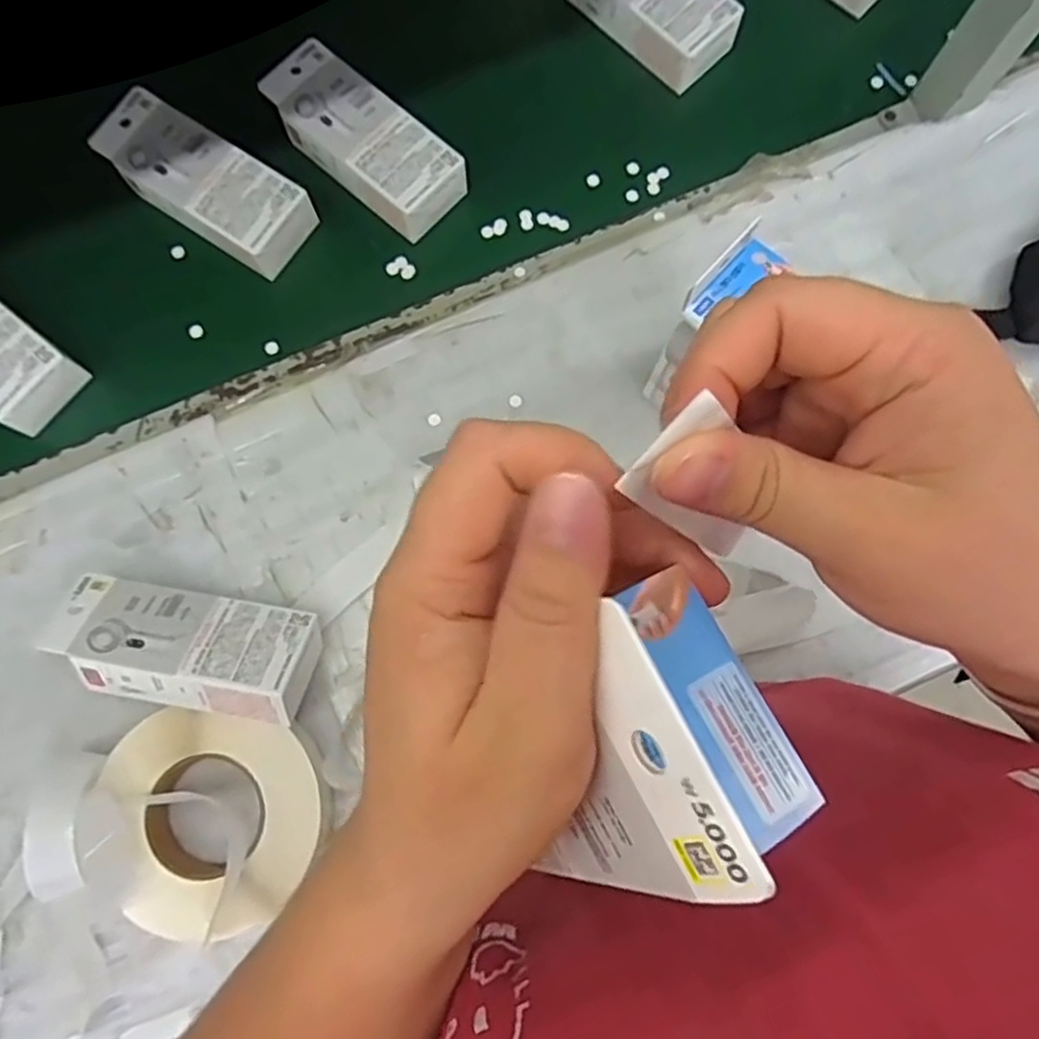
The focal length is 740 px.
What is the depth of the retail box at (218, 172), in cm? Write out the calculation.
Opposite edges: (105, 118), (302, 245)
True span ≈ 19.6 cm
Span in the image = √((302 - 105)² + (245 - 118)²) = 234 px
Depth = focal length · true span / span in the image = 740 · 19.6 / 234 = 62.0 cm
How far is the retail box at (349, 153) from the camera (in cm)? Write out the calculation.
Opposite edges: (275, 67), (449, 211)
True span ≈ 19.1 cm
Span in the image = √((449 - 275)² + (211 - 67)²) = 226 px
Depth = focal length · true span / span in the image = 740 · 19.1 / 226 = 62.5 cm
